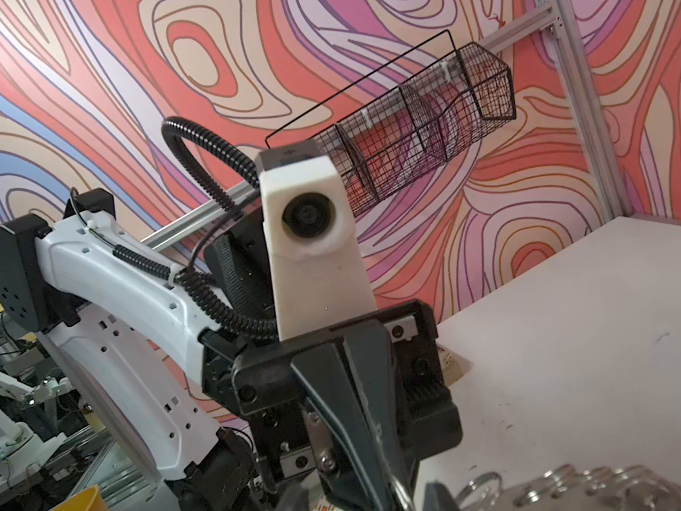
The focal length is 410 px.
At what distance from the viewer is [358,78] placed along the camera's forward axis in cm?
70.6

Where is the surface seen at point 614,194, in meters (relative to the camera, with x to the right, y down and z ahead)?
(0.532, -0.110, 0.771)

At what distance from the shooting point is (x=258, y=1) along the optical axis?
67.5cm

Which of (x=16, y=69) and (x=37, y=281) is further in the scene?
(x=16, y=69)

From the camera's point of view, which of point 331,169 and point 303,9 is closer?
point 331,169

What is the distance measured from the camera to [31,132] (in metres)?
0.680

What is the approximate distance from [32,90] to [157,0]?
231 mm

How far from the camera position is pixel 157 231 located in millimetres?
701

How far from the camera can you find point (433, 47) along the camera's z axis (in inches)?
27.97

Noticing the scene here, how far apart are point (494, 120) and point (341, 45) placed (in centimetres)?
27.8

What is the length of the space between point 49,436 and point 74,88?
94.8 centimetres

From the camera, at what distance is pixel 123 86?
0.679m

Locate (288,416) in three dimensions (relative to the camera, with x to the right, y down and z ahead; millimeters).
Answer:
(-26, 76, 208)

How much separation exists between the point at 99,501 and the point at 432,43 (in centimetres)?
92.0

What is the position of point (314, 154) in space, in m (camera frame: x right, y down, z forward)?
(-0.011, -0.042, 0.186)

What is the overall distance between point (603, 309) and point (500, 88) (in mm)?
351

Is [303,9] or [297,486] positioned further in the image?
[303,9]

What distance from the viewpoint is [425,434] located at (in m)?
0.199

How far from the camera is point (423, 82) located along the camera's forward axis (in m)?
0.691

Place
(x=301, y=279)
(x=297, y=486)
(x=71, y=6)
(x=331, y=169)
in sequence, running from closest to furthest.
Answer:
(x=297, y=486) → (x=331, y=169) → (x=301, y=279) → (x=71, y=6)

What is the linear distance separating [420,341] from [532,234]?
672 millimetres

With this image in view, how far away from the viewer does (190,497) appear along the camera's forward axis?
449 millimetres

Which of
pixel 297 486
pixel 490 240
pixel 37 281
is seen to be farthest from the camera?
pixel 490 240
